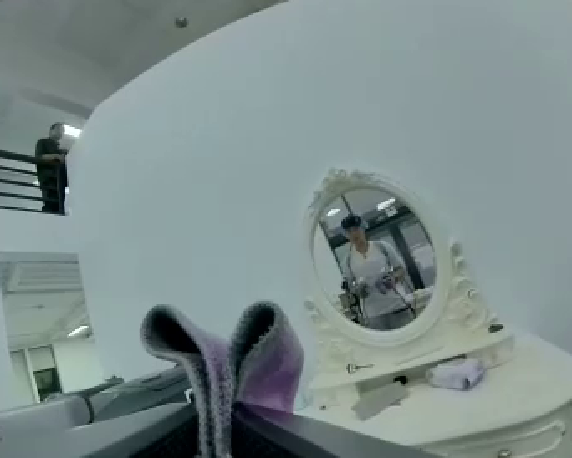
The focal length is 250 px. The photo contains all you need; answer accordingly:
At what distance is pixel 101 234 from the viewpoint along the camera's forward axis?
1803 mm

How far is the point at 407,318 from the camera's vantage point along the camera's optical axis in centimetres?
94.6

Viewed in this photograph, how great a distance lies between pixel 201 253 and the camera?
4.325 ft

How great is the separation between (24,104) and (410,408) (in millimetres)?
5315

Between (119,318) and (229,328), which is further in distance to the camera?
(119,318)

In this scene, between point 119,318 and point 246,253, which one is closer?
point 246,253

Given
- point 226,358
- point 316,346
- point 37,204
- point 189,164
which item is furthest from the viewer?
point 37,204

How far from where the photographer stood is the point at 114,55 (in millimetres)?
3530

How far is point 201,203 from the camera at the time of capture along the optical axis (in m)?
1.36

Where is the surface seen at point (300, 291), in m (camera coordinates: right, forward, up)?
(0.067, 1.080, -0.265)

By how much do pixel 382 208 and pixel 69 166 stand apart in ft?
10.45

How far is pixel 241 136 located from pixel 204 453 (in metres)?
1.39

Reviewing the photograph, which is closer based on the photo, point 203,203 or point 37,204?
point 203,203

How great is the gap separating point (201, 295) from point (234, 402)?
130.2cm

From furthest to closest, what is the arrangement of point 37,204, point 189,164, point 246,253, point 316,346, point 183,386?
point 37,204 > point 189,164 > point 246,253 > point 316,346 > point 183,386

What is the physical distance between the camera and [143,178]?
1624 mm

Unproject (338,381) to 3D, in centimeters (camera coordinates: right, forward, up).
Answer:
(22.4, 85.9, -55.8)

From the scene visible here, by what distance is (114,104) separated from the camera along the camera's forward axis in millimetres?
1992

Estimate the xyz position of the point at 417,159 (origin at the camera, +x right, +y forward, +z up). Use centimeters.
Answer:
(50.7, 98.6, 27.4)

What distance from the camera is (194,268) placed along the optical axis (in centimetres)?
132.3

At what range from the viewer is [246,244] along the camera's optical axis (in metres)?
1.21

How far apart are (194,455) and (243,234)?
1174 mm

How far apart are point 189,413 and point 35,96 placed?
16.199 ft
